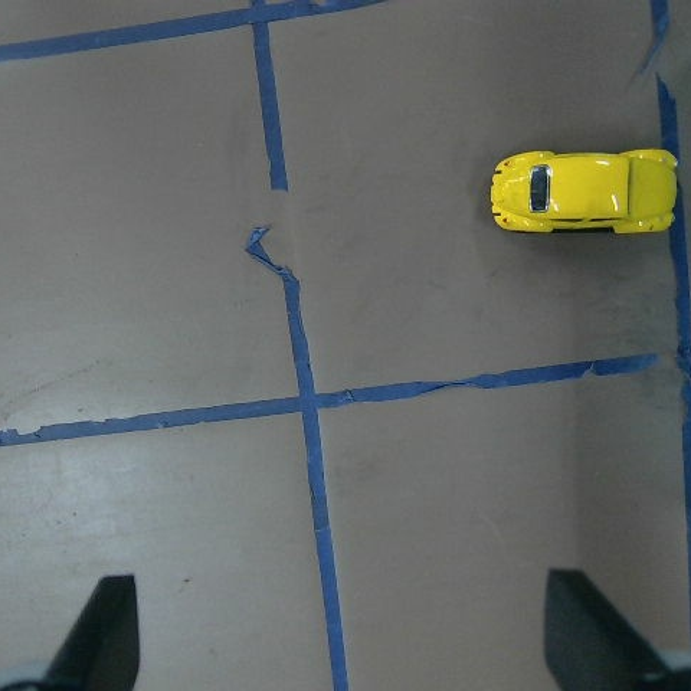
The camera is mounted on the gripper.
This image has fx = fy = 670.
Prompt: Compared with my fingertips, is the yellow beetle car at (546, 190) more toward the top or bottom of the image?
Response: top

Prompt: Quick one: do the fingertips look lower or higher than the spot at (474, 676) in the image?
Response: higher

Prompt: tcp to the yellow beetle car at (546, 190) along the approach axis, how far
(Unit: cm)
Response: ~22.5 centimeters

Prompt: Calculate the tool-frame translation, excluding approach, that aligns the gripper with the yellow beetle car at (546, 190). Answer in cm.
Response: right 13.2 centimeters, up 12.5 centimeters

